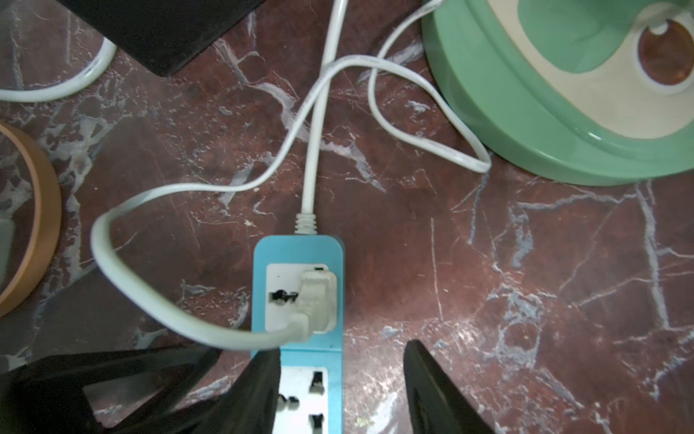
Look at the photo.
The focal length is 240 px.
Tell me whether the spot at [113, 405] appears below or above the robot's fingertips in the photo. Below.
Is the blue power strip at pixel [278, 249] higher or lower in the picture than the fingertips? Higher.
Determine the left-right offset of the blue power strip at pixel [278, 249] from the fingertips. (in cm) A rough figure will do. 4 cm left.
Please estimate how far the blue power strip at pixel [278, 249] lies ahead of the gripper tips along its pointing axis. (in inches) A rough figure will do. 2 in.
